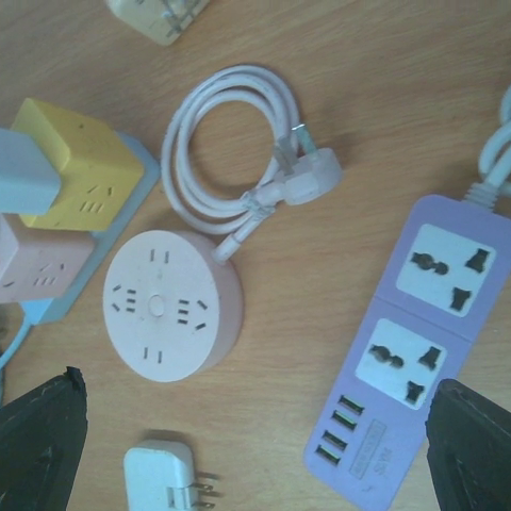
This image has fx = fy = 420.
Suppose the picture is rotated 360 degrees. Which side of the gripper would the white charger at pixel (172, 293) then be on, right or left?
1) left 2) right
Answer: 1
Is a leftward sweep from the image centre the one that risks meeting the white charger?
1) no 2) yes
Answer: 2
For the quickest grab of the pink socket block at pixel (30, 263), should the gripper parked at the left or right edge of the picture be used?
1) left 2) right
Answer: 1
